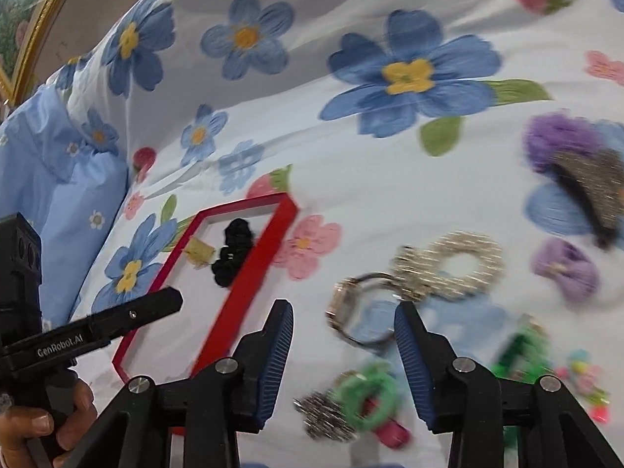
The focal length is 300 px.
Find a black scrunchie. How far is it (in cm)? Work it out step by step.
Position in the image: (238, 234)
Edges: (215, 281), (247, 222)
Size in pixels = √((247 - 215)² + (281 - 222)²) = 67 px
Actual size ≈ 8.0 cm
Depth = focal length × actual size / size in pixels = 300 × 8.0 / 67 = 35.8 cm
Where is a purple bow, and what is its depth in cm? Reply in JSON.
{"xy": [559, 261], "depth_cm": 16.2}
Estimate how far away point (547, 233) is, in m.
0.192
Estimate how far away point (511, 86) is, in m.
0.313
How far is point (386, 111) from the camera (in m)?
0.387
